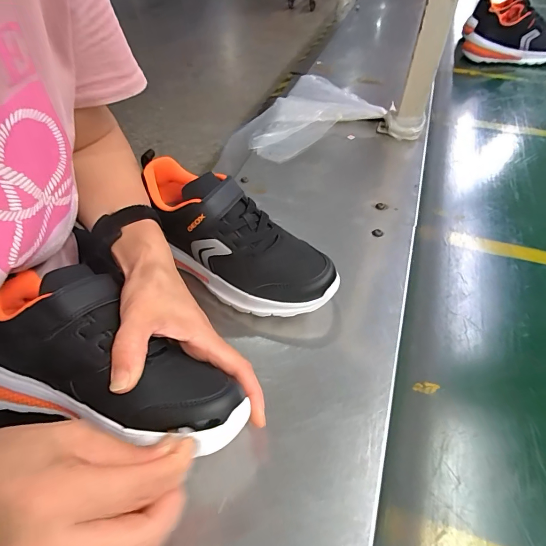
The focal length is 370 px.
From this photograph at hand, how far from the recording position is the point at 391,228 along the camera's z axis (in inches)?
19.55

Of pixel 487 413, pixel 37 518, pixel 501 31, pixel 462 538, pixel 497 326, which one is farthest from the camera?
pixel 501 31

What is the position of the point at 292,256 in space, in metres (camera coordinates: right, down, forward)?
(0.019, -0.017, 0.378)

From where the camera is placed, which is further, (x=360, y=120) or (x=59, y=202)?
(x=360, y=120)

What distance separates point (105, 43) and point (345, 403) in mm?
364

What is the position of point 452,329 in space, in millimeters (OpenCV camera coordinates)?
(205, 65, 425)

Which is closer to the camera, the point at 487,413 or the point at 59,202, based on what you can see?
the point at 59,202

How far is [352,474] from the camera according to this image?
11.59 inches

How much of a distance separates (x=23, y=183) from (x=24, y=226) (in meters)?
0.030

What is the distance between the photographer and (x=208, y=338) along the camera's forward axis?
283 mm

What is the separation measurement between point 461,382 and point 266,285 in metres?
0.225

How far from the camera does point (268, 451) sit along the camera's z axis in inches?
11.86

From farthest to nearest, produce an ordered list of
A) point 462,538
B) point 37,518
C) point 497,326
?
point 497,326 → point 462,538 → point 37,518

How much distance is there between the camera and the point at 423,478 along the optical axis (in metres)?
0.318

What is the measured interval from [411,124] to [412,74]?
7.6cm

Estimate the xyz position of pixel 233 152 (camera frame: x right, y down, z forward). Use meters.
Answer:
(-0.094, -0.287, 0.890)

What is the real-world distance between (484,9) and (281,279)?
3.510 ft

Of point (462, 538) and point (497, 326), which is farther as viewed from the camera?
point (497, 326)

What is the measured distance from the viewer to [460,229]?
1.751 ft

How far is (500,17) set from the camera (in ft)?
3.110

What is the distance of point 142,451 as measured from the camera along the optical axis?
21.6cm

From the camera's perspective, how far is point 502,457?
32.9 cm

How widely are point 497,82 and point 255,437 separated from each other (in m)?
1.008
